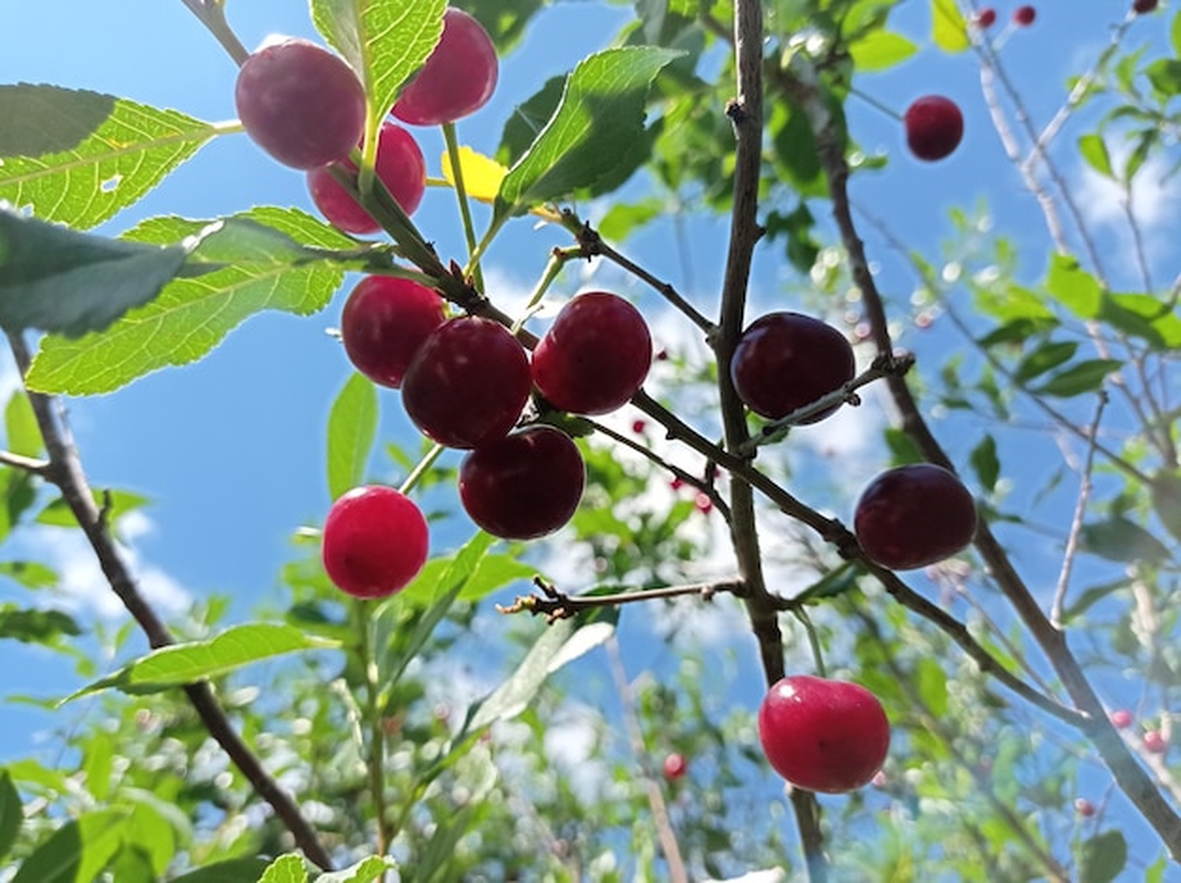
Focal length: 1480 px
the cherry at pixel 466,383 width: 1.9 centimetres
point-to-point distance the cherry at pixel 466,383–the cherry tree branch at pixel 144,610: 15.8 centimetres
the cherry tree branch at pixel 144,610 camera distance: 33.7 centimetres
